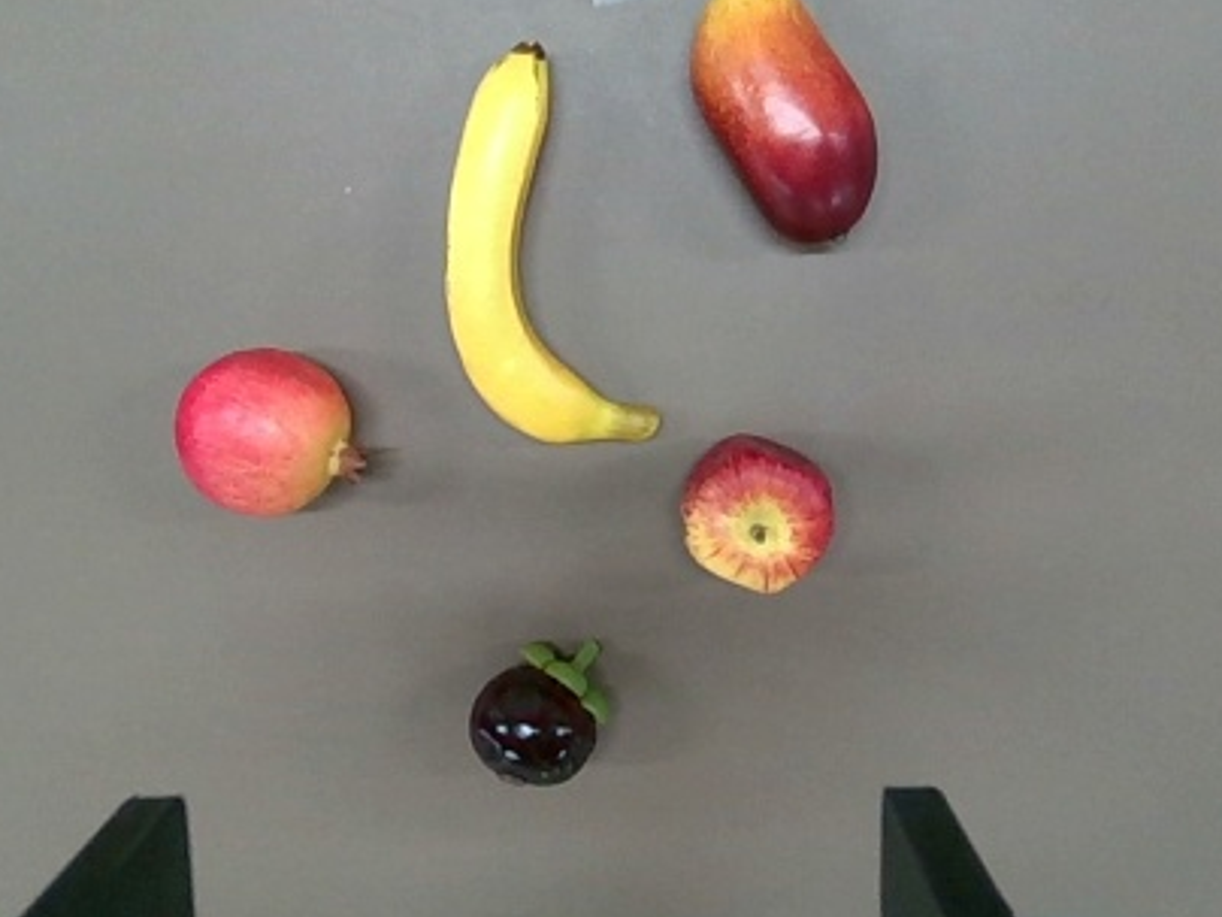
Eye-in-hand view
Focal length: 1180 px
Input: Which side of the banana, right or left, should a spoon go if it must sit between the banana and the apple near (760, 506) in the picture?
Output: right
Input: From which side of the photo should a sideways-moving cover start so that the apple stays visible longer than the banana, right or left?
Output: left
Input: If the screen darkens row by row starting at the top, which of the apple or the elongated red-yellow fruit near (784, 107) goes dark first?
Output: the elongated red-yellow fruit
